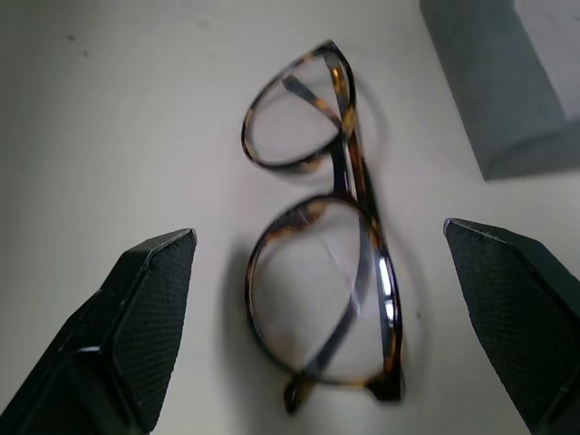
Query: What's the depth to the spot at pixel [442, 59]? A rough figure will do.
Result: I'd say 166 mm.
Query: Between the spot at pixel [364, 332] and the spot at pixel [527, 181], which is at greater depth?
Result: The spot at pixel [527, 181] is further.
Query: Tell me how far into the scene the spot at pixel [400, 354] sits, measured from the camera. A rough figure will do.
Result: 111 mm, roughly.
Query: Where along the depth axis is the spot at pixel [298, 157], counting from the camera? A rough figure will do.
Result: It's 145 mm away.
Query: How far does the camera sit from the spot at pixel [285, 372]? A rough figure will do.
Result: 110 mm.
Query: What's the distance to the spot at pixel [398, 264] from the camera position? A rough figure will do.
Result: I'd estimate 125 mm.
